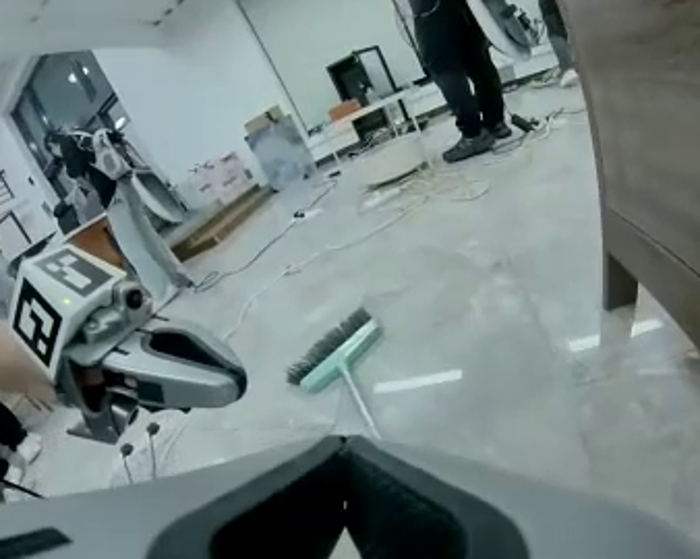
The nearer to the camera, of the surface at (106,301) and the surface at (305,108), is the surface at (106,301).
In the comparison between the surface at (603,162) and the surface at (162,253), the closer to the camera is the surface at (603,162).
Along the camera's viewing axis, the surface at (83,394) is 0.18 m out.
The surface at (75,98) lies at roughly 4.27 m from the camera.
